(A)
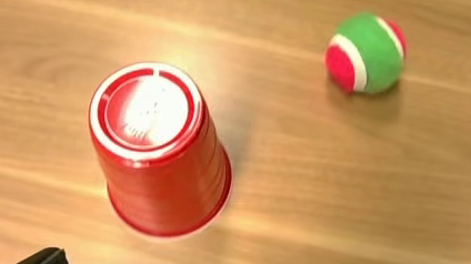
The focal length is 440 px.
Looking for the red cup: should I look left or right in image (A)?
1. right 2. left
2. left
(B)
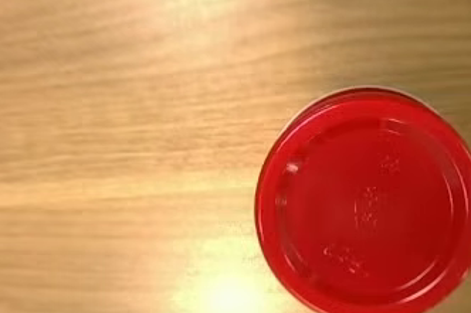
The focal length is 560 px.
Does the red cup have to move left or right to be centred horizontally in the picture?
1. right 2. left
2. left
